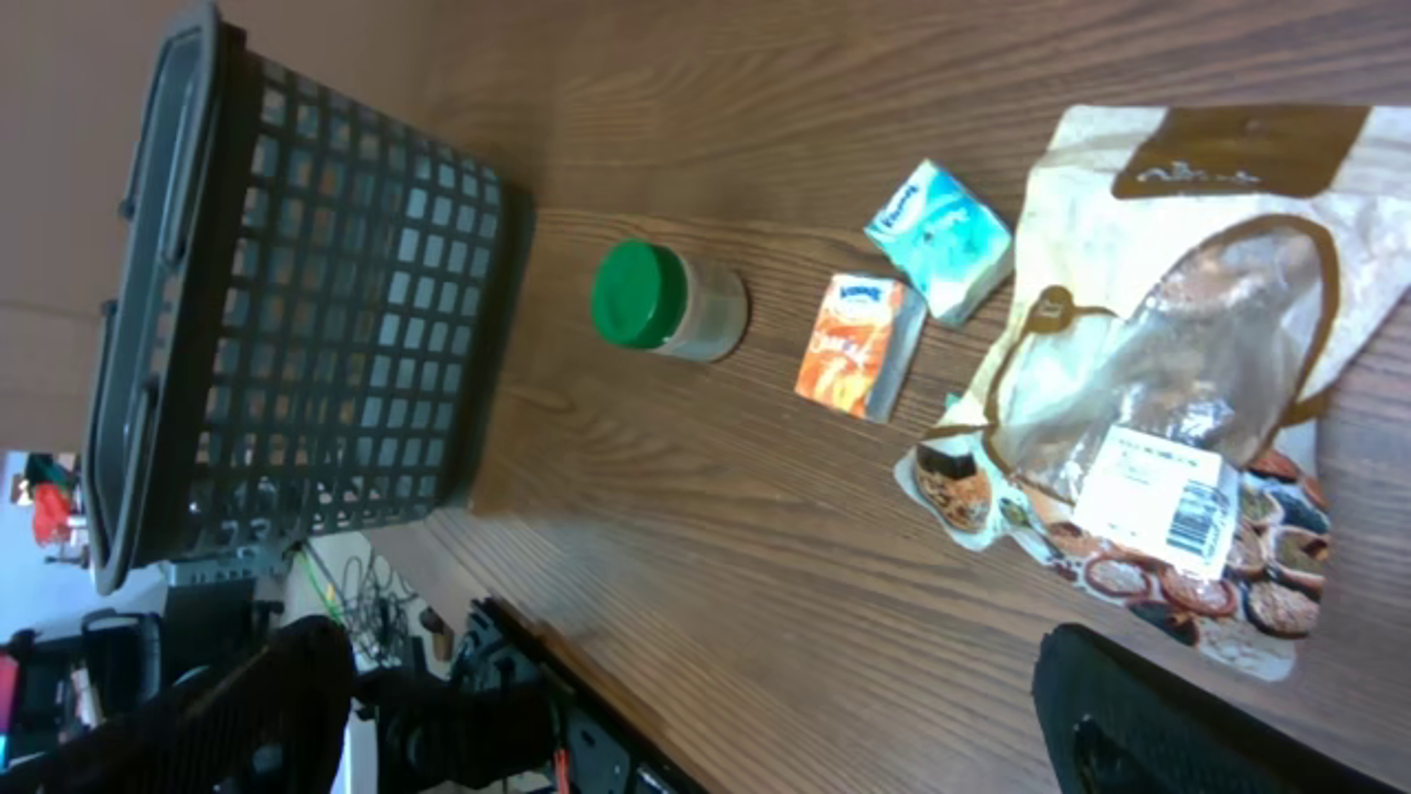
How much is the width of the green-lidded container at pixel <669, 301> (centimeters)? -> 5.8cm
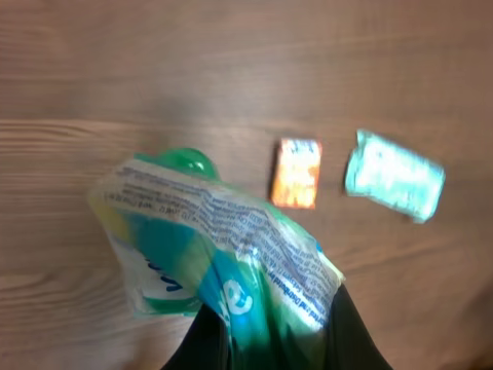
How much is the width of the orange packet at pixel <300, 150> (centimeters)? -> 4.9cm
